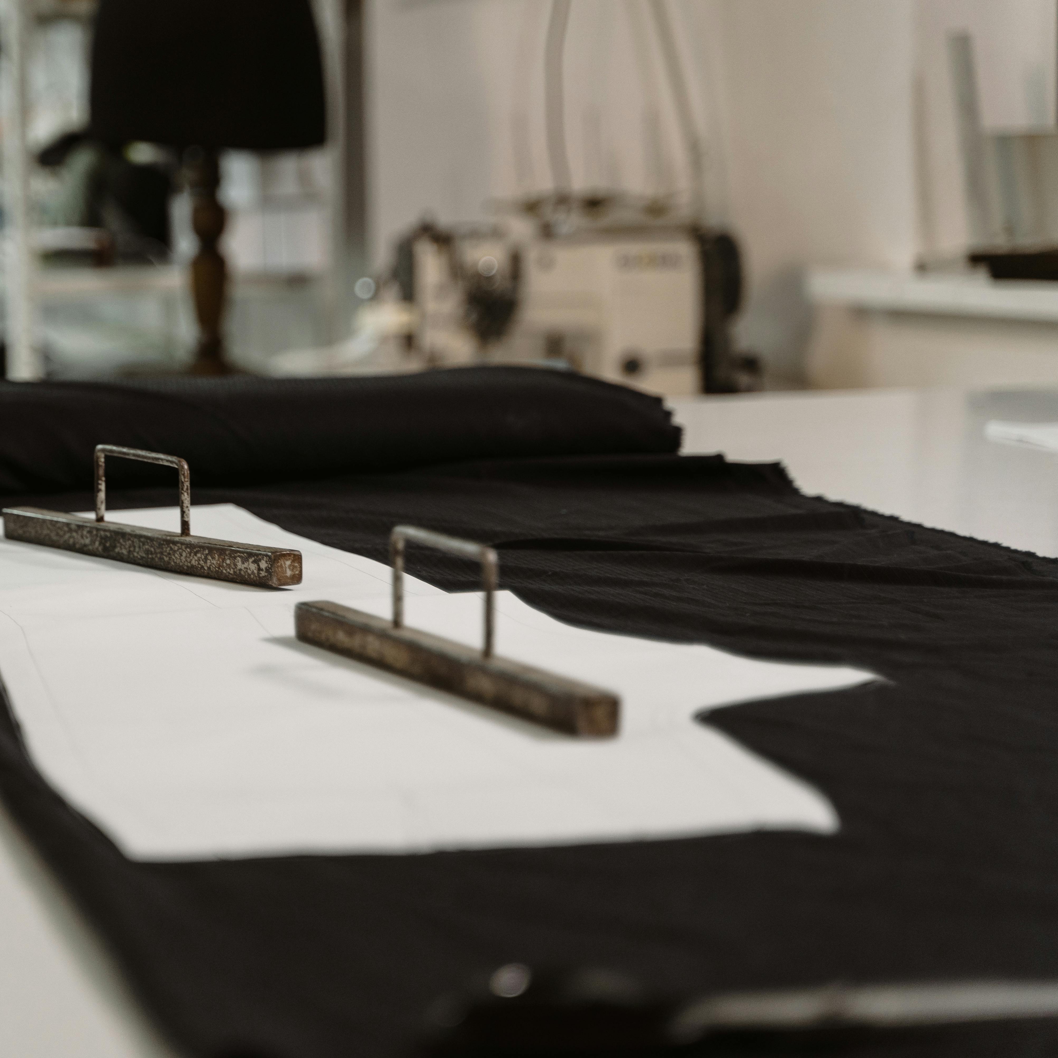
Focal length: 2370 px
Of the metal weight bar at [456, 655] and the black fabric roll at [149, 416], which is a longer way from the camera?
black fabric roll

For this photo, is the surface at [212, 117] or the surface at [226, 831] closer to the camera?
surface at [226, 831]

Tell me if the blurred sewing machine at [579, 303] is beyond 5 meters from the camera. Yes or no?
no

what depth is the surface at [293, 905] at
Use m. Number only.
0.98

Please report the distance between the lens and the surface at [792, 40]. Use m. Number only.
3.85

